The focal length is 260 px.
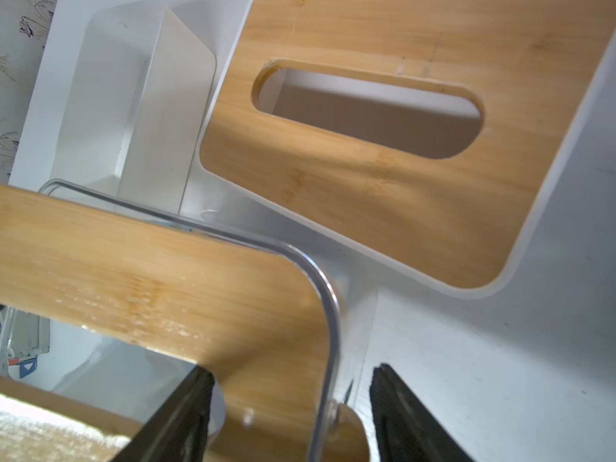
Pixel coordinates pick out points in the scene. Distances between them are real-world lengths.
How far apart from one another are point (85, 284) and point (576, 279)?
215 mm

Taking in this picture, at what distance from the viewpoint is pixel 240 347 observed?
3.27 inches

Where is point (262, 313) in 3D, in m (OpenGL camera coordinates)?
(-0.015, -0.025, -0.083)

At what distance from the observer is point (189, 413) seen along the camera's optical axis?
0.239 feet

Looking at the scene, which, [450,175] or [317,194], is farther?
[317,194]

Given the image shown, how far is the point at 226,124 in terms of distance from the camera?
0.519ft

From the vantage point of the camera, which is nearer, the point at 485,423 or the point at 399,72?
the point at 399,72

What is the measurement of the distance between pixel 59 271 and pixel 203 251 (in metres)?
0.056

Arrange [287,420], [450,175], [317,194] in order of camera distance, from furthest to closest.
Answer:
[317,194]
[450,175]
[287,420]

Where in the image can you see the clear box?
[327,303]

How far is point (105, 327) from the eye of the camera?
8.5 centimetres

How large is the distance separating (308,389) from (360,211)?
0.236 ft

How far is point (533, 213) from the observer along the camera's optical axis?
9.9 centimetres

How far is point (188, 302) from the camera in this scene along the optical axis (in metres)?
0.085

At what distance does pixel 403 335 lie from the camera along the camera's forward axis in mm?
161

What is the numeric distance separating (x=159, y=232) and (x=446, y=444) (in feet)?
0.323

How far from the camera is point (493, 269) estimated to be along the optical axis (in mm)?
102

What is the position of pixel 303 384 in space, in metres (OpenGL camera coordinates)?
(-0.002, -0.045, -0.081)
